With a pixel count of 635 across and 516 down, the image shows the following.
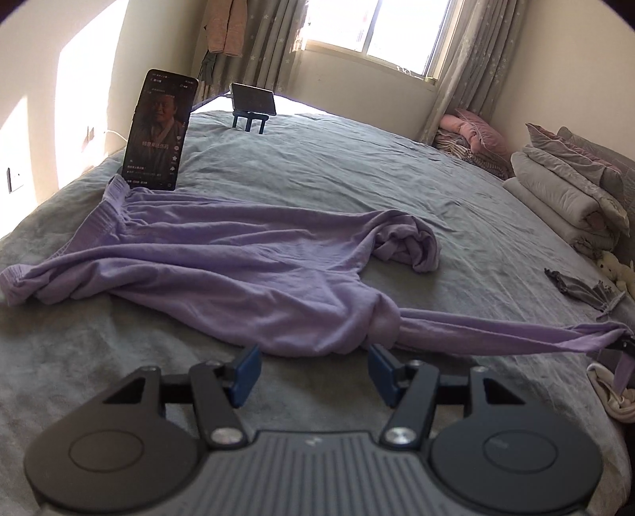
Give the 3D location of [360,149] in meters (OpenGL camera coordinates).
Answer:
(0.143, 0.391, -0.826)

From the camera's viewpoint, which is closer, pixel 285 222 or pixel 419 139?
pixel 285 222

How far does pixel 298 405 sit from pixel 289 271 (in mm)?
131

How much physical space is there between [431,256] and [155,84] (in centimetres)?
41.2

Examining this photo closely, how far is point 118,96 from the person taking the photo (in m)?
1.038

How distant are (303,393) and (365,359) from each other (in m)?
0.060

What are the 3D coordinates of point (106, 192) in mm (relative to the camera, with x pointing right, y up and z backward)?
(-196, 83, -224)

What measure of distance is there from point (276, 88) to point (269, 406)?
244.5cm

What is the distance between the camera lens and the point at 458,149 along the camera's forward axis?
78.14 inches

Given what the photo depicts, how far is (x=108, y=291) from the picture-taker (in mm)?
167

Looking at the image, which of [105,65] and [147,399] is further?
[105,65]

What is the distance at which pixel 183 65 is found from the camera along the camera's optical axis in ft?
5.513

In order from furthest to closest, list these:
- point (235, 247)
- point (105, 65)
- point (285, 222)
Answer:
point (105, 65) → point (285, 222) → point (235, 247)

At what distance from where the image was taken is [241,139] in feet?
1.825

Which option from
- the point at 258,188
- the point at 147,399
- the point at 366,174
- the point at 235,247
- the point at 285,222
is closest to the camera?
the point at 147,399

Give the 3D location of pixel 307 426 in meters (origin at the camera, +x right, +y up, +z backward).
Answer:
(-0.003, -0.083, -0.153)

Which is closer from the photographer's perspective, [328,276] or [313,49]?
[328,276]

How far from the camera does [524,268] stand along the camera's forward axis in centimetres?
48.0

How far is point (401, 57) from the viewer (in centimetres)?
206.2

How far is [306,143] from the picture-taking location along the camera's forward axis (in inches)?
27.50

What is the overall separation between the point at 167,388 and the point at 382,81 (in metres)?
2.737

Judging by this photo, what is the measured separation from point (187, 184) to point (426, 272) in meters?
0.324

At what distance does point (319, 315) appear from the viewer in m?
0.207
